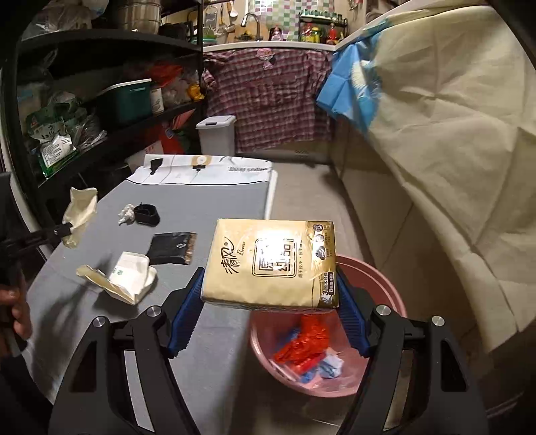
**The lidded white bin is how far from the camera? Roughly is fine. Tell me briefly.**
Around 1.05 metres.

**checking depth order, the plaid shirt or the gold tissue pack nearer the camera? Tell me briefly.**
Looks like the gold tissue pack.

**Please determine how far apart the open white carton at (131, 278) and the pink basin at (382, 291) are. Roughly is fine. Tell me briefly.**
Roughly 0.42 metres.

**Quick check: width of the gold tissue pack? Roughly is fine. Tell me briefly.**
0.07 metres

